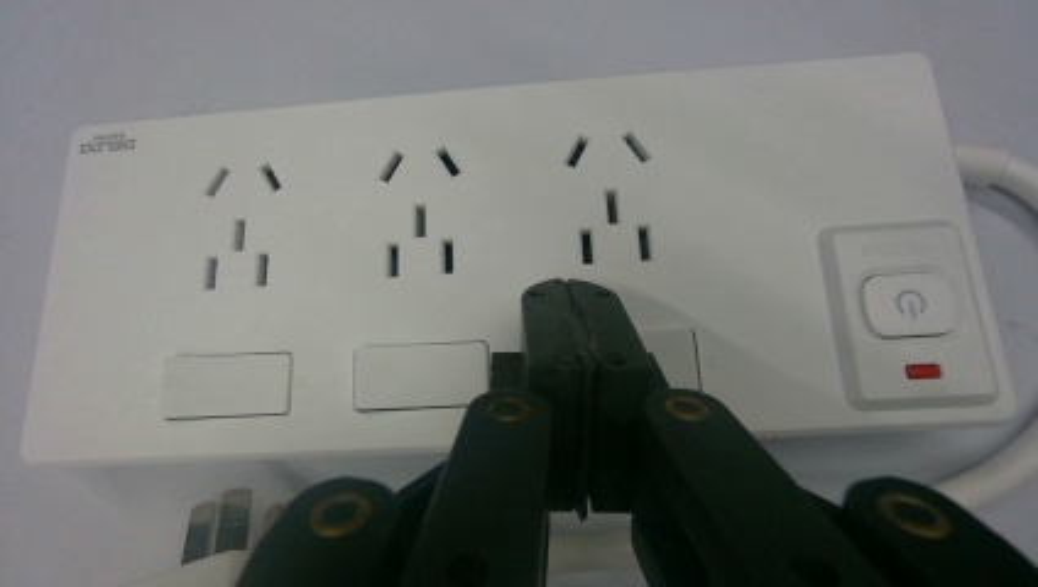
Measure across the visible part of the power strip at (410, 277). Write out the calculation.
Physical size ~ 21.2 cm
Edge pixels: (46, 304), (972, 236)
Size in the image = sqrt((972 - 46)**2 + (304 - 236)**2) = 928 px
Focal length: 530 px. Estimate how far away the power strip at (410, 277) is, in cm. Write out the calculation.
Depth = focal length * physical size / size in the image = 530 * 21.2 / 928 = 12.1 cm
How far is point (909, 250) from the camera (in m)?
0.112
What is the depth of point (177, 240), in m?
0.128
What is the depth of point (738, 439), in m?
0.065
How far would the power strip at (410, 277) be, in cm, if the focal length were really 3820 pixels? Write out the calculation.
Depth = focal length * physical size / size in the image = 3820 * 21.2 / 928 = 87.3 cm
